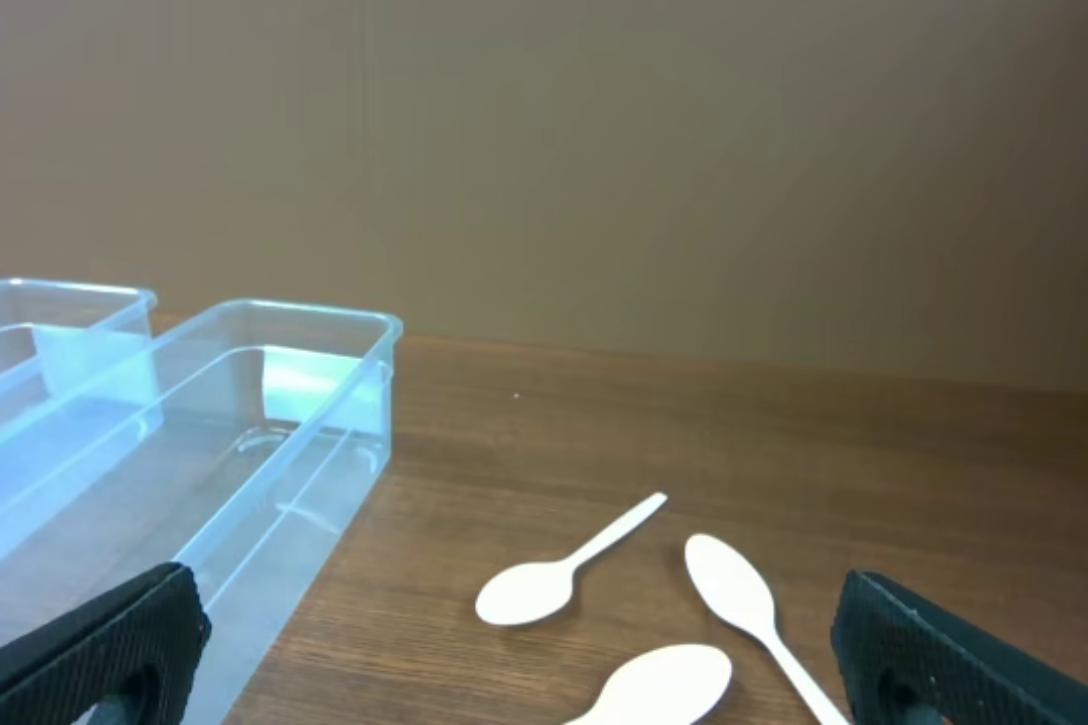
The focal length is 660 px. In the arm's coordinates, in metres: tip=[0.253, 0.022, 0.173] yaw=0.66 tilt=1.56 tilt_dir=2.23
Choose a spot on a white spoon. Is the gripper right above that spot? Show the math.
White spoon: pixel (526, 593)
Spot straight below the gripper: below the image
Error right in the image ≈ 0.012 m
Error up in the image ≈ 0.183 m
Image right, in the arm's axes = (cos(yaw), sin(yaw)) = (cos(0.66), sin(0.66)) = (0.790, 0.613)
Image up, in the arm's axes = (-sin(yaw), cos(yaw)) = (-0.613, 0.790)
Move = error right × image right + error up × image up = 0.012 × (0.790, 0.613) + 0.183 × (-0.613, 0.790) = (-0.103, 0.152) m
Target = tip + move = (0.253, 0.022) + (-0.103, 0.152) = (0.150, 0.174) m
Distance to move = √((-0.103)² + 0.152²) = 0.184 m
Lined up (within 0.02 m)? 0.184 ≥ 0.02, so no
